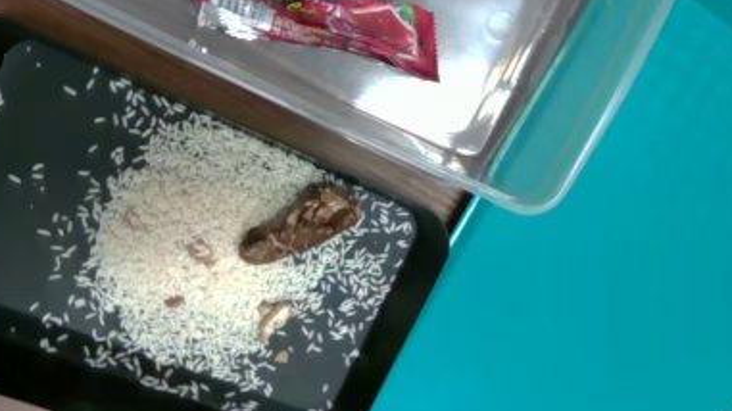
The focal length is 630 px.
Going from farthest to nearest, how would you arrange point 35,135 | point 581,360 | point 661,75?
point 581,360
point 661,75
point 35,135

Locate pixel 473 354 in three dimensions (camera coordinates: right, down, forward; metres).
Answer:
(0.072, 0.099, 0.410)

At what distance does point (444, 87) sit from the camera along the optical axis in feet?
1.206

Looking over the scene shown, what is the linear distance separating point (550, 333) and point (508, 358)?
0.033m

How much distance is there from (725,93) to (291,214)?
29.1 centimetres

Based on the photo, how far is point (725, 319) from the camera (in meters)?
0.430

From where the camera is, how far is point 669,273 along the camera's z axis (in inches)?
16.42

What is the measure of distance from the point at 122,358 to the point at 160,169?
0.386 ft

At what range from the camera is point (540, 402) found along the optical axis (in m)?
0.424

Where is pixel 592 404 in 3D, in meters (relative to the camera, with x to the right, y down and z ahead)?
(0.161, 0.141, 0.430)

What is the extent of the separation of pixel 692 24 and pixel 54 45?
0.374 meters

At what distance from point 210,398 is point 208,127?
168 millimetres

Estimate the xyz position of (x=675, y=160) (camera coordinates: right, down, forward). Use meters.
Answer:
(0.205, -0.030, 0.401)

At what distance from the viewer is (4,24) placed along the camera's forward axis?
33.4 cm

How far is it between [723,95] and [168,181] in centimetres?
35.3

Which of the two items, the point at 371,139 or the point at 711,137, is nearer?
the point at 371,139

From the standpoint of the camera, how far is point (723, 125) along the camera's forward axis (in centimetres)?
40.1

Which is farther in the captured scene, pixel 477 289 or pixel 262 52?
pixel 477 289

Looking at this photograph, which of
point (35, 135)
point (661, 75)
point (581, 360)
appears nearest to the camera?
point (35, 135)

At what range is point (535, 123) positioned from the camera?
1.187 ft

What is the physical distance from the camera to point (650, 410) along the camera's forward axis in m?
0.437

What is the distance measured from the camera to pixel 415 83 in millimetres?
365
